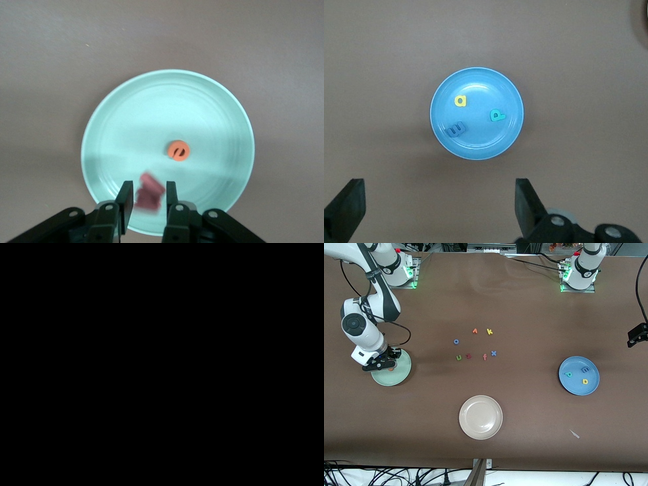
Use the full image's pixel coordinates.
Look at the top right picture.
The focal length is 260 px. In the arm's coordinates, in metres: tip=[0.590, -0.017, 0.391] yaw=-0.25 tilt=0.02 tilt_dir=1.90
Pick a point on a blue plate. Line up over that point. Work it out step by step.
Blue plate: pixel (475, 81)
Going straight down, the gripper lands at: (454, 103)
Error right in the image ≈ 0.045 m
Error up in the image ≈ 0.046 m
Image right, in the arm's axes = (cos(yaw), sin(yaw)) = (cos(-0.25), sin(-0.25)) = (0.969, -0.247)
Image up, in the arm's axes = (-sin(yaw), cos(yaw)) = (0.247, 0.969)
Move = error right * image right + error up * image up = 0.045 * (0.969, -0.247) + 0.046 * (0.247, 0.969) = (0.055, 0.033) m
Goal = tip + move = (0.590, -0.017) + (0.055, 0.033) = (0.645, 0.016) m
Length of the move = sqrt(0.055^2 + 0.033^2) = 0.064 m
Lined up before moving (within 0.02 m)? 0.064 >= 0.02, so no
